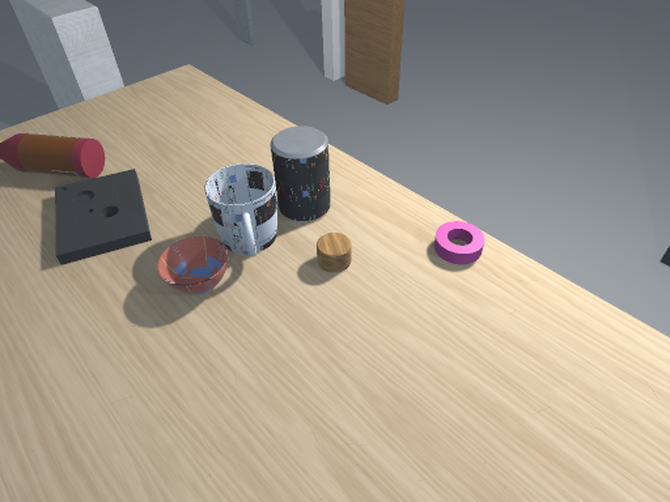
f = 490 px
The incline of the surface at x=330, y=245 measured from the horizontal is 0 degrees.
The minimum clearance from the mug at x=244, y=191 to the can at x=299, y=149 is 0.5 in.
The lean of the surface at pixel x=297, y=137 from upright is 90 degrees.
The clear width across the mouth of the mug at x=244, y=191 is 3.2 in.
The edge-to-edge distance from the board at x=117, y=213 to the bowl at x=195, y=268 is 2.8 in.
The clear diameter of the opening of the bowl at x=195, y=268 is 3.1 in.
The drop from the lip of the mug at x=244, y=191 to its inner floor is 3.2 in.
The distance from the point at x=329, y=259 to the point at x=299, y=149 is 5.6 in.
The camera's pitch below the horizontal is 44 degrees.
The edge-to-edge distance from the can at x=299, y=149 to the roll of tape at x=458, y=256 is 6.0 in.
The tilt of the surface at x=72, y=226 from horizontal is 0 degrees.
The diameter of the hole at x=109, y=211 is 1.0 in.
